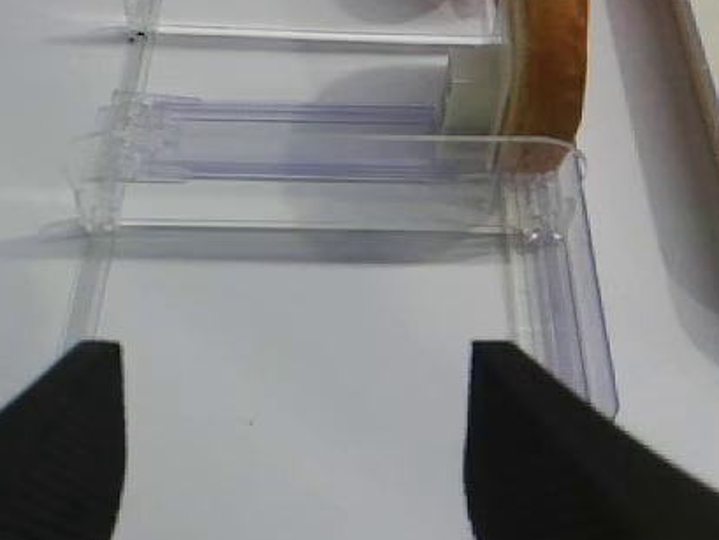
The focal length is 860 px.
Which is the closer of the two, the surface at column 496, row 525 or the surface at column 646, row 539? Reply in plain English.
Looking at the surface at column 496, row 525 and the surface at column 646, row 539, what sits nearer the lens is the surface at column 646, row 539.
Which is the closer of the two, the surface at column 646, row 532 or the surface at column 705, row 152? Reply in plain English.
Looking at the surface at column 646, row 532 and the surface at column 705, row 152, what sits nearer the lens is the surface at column 646, row 532.
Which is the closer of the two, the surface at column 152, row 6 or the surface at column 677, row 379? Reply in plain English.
Looking at the surface at column 152, row 6 and the surface at column 677, row 379, what sits nearer the lens is the surface at column 677, row 379.
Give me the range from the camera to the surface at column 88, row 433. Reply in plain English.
The surface at column 88, row 433 has a depth from the camera of 99mm.
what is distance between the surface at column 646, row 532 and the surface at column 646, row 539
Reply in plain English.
Measured point to point, the surface at column 646, row 532 and the surface at column 646, row 539 are 1mm apart.
